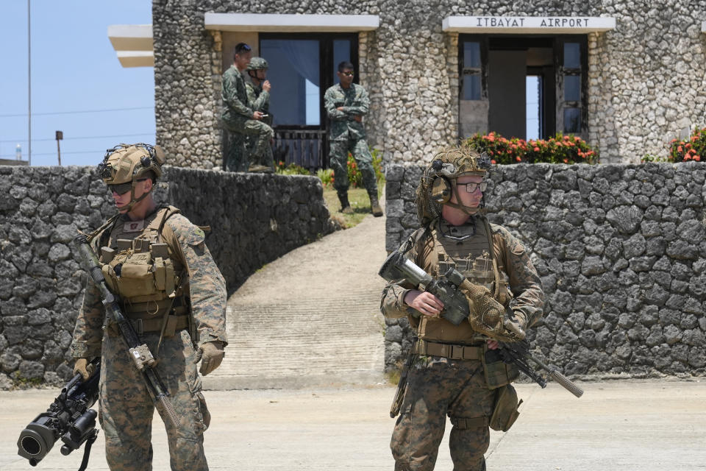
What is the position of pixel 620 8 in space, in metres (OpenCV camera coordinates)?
(5.63, -4.78, 19.16)

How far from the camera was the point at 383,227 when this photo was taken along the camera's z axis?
45.0ft

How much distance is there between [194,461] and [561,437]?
3497mm

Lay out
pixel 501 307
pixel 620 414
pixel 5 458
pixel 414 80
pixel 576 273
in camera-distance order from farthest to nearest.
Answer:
pixel 414 80
pixel 576 273
pixel 620 414
pixel 5 458
pixel 501 307

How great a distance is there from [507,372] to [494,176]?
506 centimetres

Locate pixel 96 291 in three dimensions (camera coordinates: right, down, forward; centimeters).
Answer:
(-139, 30, 493)

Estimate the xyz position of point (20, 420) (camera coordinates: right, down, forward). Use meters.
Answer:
(-2.99, 1.66, 8.18)

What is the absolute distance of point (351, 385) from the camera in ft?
31.2

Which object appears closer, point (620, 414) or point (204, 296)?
point (204, 296)

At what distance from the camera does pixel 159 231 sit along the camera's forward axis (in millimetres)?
4836

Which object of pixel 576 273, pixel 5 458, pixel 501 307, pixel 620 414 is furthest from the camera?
pixel 576 273

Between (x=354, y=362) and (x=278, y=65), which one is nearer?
(x=354, y=362)

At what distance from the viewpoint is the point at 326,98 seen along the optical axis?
14445mm

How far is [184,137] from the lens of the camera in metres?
18.7

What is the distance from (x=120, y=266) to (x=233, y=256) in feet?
23.0

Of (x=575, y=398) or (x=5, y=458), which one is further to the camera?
(x=575, y=398)

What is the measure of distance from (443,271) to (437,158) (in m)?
0.63

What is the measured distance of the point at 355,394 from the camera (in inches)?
362

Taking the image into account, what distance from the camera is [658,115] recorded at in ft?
63.6

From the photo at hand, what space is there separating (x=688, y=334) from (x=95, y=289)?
687 cm

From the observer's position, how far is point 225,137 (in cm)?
1900

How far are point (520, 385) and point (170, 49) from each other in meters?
11.7

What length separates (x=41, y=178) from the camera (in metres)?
9.57
